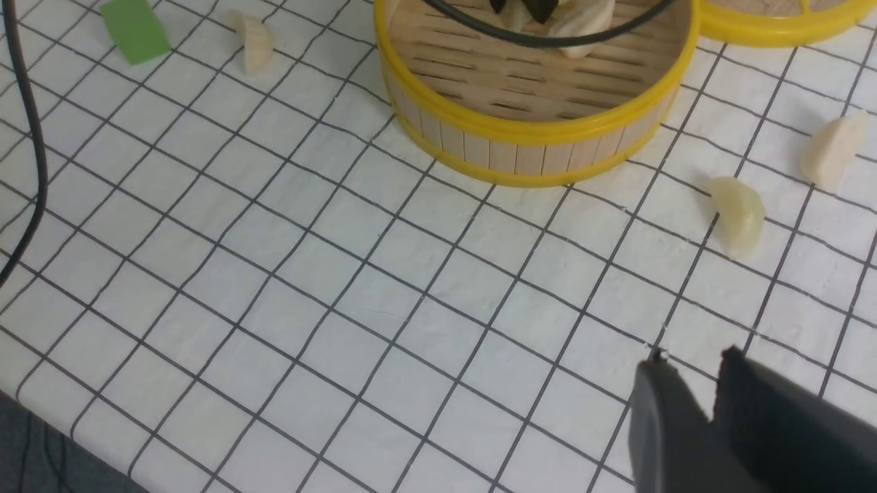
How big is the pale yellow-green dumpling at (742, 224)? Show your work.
True size ≈ 5.3 cm
Edges: (730, 176), (750, 253)
Size in the image = √((750 - 730)² + (253 - 176)²) = 80 px
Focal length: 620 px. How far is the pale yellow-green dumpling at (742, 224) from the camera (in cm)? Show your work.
Distance from the camera = focal length · true size / size in the image = 620 · 5.3 / 80 = 41.1 cm
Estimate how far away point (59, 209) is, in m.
0.456
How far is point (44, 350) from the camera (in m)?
0.412
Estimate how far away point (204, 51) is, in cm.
51.1
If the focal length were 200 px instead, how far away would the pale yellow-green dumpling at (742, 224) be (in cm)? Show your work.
Distance from the camera = focal length · true size / size in the image = 200 · 5.3 / 80 = 13.2 cm
